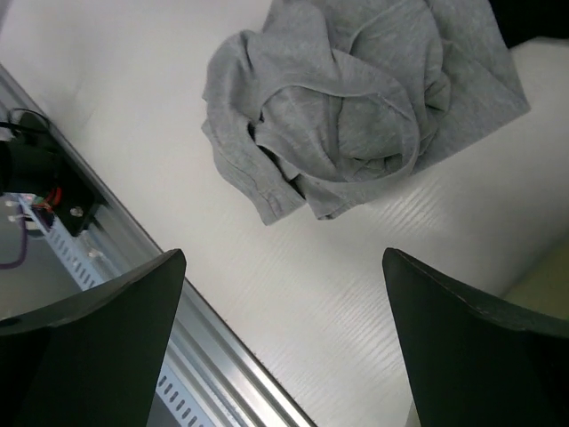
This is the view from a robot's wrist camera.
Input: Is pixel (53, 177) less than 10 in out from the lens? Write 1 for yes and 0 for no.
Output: 0
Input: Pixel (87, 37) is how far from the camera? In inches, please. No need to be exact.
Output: 18 in
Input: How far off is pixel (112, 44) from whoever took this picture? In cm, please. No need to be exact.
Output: 43 cm
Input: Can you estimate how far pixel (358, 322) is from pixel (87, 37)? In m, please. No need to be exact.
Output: 0.48 m
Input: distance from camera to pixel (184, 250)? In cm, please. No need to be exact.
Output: 38 cm
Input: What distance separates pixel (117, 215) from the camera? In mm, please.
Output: 423 mm
